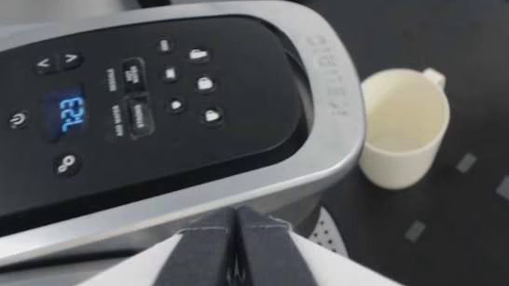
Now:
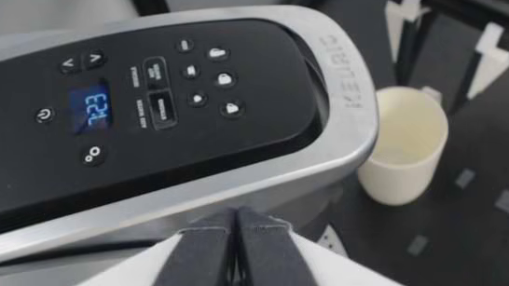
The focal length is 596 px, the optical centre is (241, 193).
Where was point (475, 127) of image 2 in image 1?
[479, 110]
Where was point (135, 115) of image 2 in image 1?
[111, 122]
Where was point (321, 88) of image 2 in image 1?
[307, 91]
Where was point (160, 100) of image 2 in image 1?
[137, 105]
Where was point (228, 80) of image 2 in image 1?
[209, 85]
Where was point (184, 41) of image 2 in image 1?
[164, 40]
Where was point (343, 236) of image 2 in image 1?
[338, 220]
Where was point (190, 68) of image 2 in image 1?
[169, 71]
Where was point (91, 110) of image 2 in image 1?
[66, 115]
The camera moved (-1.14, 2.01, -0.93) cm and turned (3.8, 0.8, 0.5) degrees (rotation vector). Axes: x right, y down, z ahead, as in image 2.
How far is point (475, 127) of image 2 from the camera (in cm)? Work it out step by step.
Match in image 1: (479, 110)
Lens distortion: small
Corrected for the turn = (479, 110) rotated by (-3.8, -0.8, -0.5) degrees = (467, 148)
Parallax in y = 148 - 127 = 21 px
Pixels from centre = 148 - 193 = -45 px
Depth = (focal length * move down - pixels from centre * move ahead) / parallax = (596 * 2.01 - (-45) * (-0.93)) / 21 = (1197.96 - 41.85) / 21 = 1156.11 / 21 = 55.1 cm
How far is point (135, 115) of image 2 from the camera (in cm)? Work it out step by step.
Match in image 1: (111, 122)
Lens distortion: small
Corrected for the turn = (111, 122) rotated by (-3.8, -0.8, -0.5) degrees = (103, 163)
Parallax in y = 163 - 115 = 48 px
Pixels from centre = 163 - 193 = -30 px
Depth = (focal length * move down - pixels from centre * move ahead) / parallax = (596 * 2.01 - (-30) * (-0.93)) / 48 = (1197.96 - 27.9) / 48 = 1170.06 / 48 = 24.4 cm
